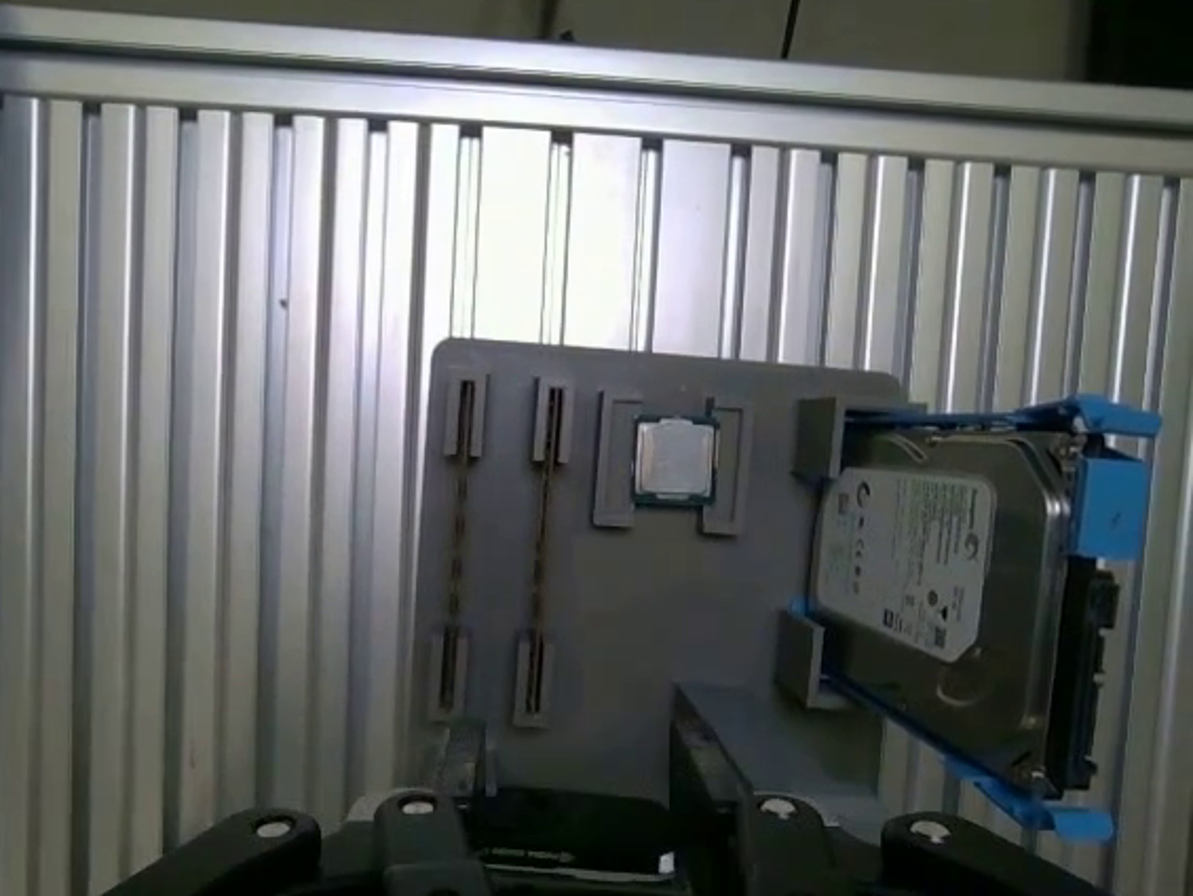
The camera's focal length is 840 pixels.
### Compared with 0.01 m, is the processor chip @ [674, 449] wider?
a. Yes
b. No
a

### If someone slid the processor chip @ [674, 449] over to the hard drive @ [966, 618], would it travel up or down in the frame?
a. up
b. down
b

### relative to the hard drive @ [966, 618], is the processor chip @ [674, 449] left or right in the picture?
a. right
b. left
b

